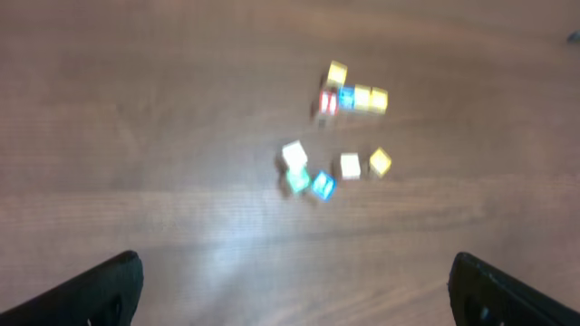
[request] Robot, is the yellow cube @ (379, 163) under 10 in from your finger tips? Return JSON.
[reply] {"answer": false}
